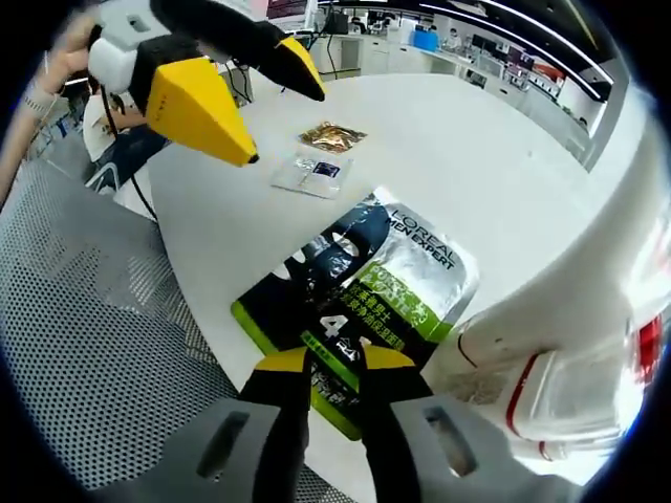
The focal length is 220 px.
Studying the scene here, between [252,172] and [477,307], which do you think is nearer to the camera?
[477,307]

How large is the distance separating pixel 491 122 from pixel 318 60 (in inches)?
127.55

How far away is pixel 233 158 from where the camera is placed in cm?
6.4

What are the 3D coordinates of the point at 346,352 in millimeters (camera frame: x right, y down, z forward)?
(7, 60, 120)

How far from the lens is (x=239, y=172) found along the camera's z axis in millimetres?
208

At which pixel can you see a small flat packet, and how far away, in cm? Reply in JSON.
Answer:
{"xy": [309, 175], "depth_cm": 20.3}

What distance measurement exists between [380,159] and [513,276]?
0.179 meters

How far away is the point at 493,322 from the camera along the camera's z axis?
7.4 centimetres

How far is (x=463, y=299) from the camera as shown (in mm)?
138

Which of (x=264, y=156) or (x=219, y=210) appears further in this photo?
(x=264, y=156)

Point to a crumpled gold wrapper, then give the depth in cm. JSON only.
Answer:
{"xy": [330, 136], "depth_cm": 24.4}

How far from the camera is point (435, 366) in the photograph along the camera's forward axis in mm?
107

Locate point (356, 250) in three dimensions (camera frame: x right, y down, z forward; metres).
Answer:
(0.016, 0.000, 0.157)

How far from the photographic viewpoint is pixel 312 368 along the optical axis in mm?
115

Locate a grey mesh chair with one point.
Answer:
(84, 346)

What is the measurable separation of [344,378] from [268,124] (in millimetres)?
312

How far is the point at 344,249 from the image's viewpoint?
157mm

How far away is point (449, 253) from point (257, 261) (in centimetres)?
14.6

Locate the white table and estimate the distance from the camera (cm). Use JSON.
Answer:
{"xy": [482, 157], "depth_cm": 24.8}

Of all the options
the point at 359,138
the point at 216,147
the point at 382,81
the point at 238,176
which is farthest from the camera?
the point at 382,81

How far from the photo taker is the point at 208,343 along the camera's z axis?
0.394 ft
